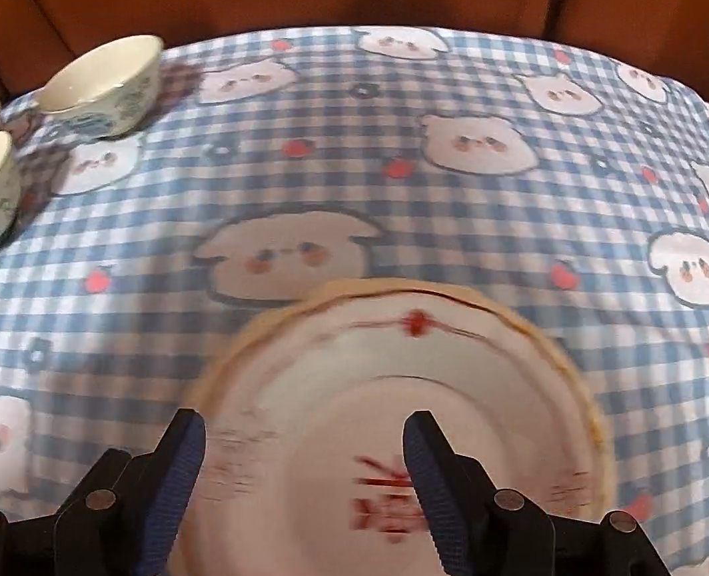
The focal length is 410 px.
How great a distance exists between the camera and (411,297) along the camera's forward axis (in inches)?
7.22

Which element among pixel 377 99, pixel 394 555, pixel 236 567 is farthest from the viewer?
pixel 377 99

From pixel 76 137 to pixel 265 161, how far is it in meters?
0.227

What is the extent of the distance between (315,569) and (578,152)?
0.374 metres

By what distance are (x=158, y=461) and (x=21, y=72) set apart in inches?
23.63

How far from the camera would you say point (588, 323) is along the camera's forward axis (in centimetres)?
23.5

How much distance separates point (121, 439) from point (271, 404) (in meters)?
0.107

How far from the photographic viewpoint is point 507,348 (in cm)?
17.5

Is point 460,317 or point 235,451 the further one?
point 460,317

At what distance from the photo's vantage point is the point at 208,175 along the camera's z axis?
0.294 m

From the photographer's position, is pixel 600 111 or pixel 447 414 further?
pixel 600 111

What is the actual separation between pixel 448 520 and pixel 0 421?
286mm

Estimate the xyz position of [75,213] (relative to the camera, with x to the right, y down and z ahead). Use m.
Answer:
(-0.227, -0.067, 0.278)

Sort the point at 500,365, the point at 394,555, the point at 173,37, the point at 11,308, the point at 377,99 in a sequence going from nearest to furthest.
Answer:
the point at 394,555 → the point at 500,365 → the point at 11,308 → the point at 377,99 → the point at 173,37

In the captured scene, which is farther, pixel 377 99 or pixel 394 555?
pixel 377 99

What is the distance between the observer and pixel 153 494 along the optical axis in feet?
0.221

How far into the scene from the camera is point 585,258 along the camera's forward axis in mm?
263

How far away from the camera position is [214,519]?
0.443 feet

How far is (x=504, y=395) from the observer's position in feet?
0.573

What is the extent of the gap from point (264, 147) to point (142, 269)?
5.35 inches

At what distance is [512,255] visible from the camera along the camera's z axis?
261 mm

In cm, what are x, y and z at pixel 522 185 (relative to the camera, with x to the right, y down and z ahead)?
(13.2, -8.1, 29.5)

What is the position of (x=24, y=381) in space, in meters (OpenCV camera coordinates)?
(-0.221, 0.061, 0.206)
